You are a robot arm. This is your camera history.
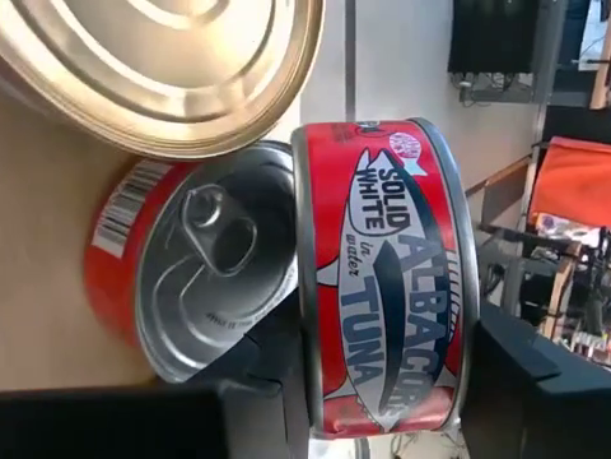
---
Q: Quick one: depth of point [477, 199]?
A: Looking through the camera, point [477, 199] is about 333.1 cm away.
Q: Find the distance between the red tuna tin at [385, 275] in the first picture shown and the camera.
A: The camera depth at the red tuna tin at [385, 275] in the first picture shown is 7.5 cm.
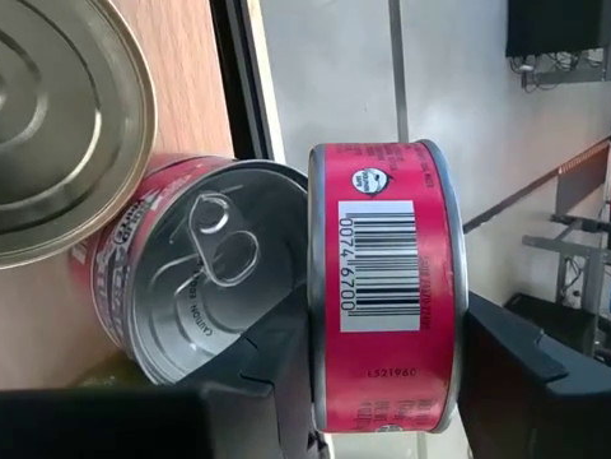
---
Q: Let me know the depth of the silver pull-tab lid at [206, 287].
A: The camera is separated from the silver pull-tab lid at [206, 287] by 14.0 cm.
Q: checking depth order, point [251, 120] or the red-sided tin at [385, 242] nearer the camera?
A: Looking at point [251, 120] and the red-sided tin at [385, 242], what sits nearer the lens is the red-sided tin at [385, 242].
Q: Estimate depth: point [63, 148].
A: The distance between the lens and point [63, 148] is 12.7 cm.
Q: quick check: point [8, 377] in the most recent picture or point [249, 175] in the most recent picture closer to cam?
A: In the comparison between point [8, 377] in the most recent picture and point [249, 175] in the most recent picture, the closer to the camera is point [249, 175] in the most recent picture.
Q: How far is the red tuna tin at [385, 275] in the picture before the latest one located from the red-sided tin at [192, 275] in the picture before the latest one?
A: The direct distance between the red tuna tin at [385, 275] in the picture before the latest one and the red-sided tin at [192, 275] in the picture before the latest one works out to 5.9 cm.
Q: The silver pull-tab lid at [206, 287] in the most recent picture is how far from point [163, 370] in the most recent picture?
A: A straight line from point [163, 370] in the most recent picture to the silver pull-tab lid at [206, 287] in the most recent picture would be 2.9 cm long.
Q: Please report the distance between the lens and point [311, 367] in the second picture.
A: From where the picture was taken, point [311, 367] in the second picture is about 8.4 cm away.
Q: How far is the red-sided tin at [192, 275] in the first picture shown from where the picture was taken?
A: Judging by eye, the red-sided tin at [192, 275] in the first picture shown is 11.3 cm from the camera.
